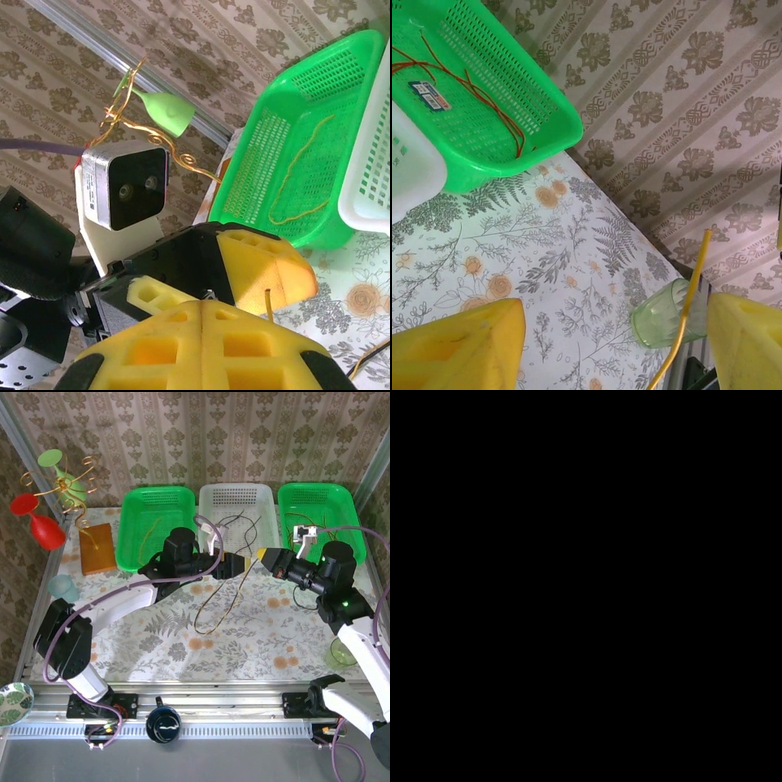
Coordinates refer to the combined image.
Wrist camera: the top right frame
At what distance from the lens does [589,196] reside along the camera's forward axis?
0.58 meters

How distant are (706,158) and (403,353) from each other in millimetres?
574

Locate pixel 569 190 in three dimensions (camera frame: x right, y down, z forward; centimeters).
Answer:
(-2.9, -0.8, 55.5)

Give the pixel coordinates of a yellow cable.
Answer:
(689,294)

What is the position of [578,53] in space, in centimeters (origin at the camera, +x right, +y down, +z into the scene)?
(-1.5, -26.4, 59.1)

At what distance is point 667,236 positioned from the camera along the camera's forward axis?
668 millimetres

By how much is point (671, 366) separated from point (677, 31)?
0.53m

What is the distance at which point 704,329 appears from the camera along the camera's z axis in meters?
0.41

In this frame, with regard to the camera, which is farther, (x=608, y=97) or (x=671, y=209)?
(x=671, y=209)

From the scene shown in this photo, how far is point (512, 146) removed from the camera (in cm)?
52.1

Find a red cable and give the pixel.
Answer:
[467,83]

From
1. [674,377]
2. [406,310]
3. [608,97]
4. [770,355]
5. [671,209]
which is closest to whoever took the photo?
[770,355]

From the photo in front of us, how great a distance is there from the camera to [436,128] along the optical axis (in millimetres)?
312

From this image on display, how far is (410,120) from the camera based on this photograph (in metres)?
0.29

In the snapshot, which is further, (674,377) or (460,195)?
(674,377)

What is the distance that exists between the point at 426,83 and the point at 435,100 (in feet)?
0.11

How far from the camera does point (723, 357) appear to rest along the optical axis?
0.08 metres

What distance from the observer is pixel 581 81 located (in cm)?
61.0
